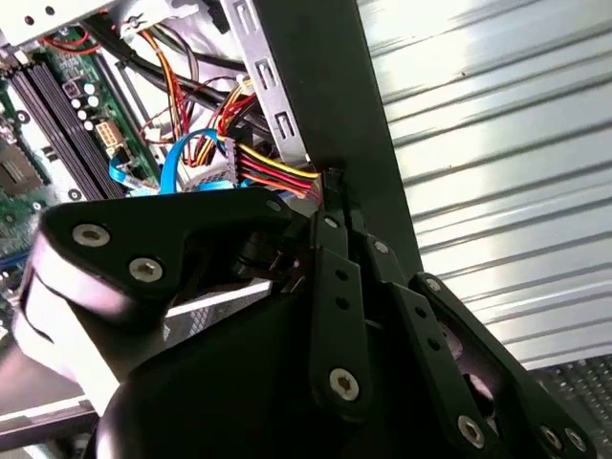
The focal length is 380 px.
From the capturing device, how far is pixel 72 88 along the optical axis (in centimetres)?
29.9

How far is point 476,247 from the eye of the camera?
396mm

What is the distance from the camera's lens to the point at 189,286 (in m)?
0.098

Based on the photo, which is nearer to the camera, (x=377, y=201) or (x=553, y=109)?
(x=377, y=201)

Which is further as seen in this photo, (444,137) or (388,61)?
(444,137)

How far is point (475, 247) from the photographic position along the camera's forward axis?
1.300ft

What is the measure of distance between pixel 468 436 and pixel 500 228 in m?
0.365

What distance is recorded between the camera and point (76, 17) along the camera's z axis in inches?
6.00

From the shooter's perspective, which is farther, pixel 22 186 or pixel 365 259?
pixel 22 186

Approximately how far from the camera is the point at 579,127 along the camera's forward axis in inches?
13.13

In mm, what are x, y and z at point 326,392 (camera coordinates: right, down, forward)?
(4, 27, 62)

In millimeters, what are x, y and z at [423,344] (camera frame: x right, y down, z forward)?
(26, 26, 83)

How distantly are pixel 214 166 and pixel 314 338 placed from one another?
28.5 cm

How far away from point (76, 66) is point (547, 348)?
571 millimetres

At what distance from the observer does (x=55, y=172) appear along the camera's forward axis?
340 millimetres

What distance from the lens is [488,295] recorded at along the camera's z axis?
426 mm

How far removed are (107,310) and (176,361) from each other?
1.7cm

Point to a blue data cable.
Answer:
[170, 171]
